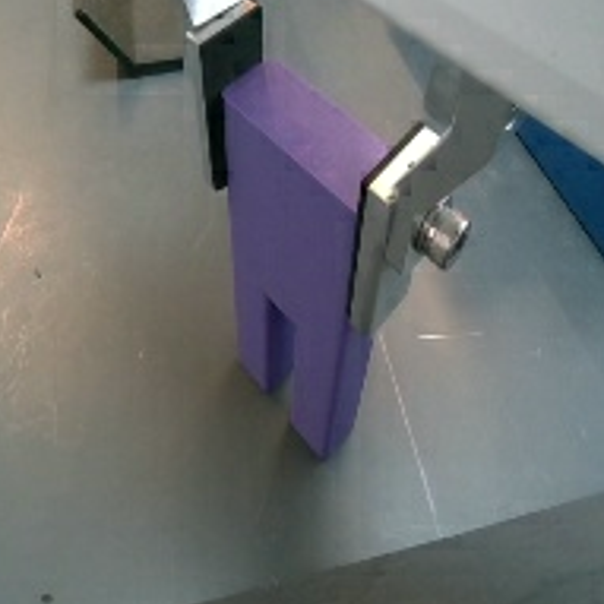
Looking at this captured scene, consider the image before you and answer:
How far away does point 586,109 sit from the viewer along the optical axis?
0.224 ft

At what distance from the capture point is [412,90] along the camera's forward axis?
12.41 inches

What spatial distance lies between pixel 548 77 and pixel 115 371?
0.613ft

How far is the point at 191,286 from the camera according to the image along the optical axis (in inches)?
9.20

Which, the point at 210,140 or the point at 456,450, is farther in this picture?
the point at 456,450

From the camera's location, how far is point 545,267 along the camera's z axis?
0.819 ft

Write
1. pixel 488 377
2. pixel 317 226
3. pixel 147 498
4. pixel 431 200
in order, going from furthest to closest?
1. pixel 488 377
2. pixel 147 498
3. pixel 317 226
4. pixel 431 200

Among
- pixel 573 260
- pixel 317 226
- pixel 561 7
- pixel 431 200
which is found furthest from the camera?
pixel 573 260

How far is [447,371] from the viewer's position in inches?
8.58

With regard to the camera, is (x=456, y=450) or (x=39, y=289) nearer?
(x=456, y=450)

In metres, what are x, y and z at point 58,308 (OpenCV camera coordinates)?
(-0.114, 0.002, 0.224)

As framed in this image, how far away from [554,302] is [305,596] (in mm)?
160

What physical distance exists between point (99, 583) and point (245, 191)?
0.116 metres

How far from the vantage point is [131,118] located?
0.958 ft

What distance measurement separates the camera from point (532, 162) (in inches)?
11.29

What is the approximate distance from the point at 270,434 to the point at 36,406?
0.099 metres

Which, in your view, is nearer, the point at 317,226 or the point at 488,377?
the point at 317,226

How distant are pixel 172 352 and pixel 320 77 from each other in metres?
0.176

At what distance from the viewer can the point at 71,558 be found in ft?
0.565

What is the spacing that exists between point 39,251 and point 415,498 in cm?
19.7

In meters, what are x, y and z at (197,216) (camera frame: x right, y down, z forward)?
(-0.055, -0.033, 0.256)

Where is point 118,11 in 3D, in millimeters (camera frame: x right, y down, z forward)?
(-119, -142, 317)

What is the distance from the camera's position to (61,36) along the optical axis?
0.331 metres
